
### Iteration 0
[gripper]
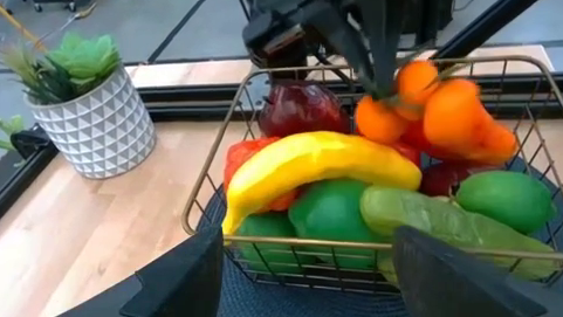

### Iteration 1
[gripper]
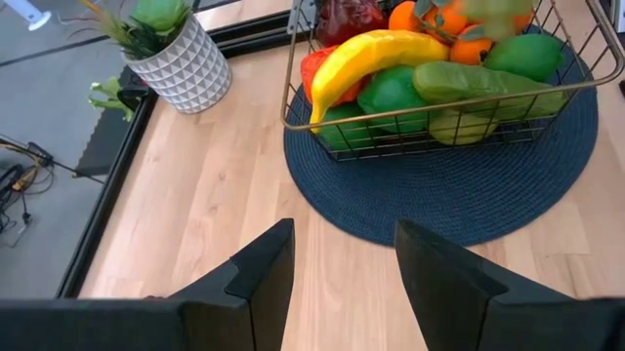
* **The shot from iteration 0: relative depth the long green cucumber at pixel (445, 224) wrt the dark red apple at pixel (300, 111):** -11.3 cm
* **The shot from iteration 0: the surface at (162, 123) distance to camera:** 60.3 cm
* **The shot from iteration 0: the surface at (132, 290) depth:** 6.5 cm
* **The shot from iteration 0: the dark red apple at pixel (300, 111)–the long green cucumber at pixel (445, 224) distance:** 16.5 cm
